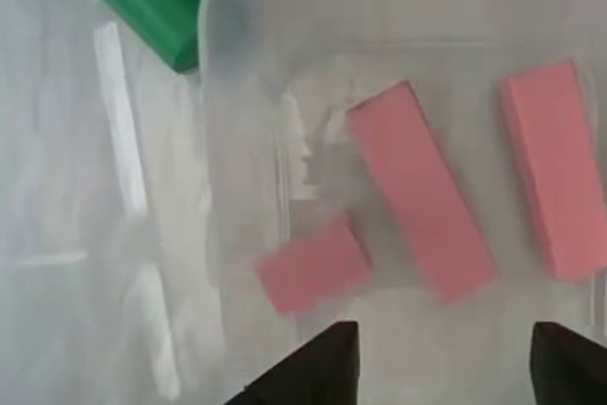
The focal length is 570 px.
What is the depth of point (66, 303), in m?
0.205
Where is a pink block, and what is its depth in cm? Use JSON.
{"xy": [397, 145], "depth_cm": 18.9}
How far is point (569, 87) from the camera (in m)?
0.193
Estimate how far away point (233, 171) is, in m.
0.205
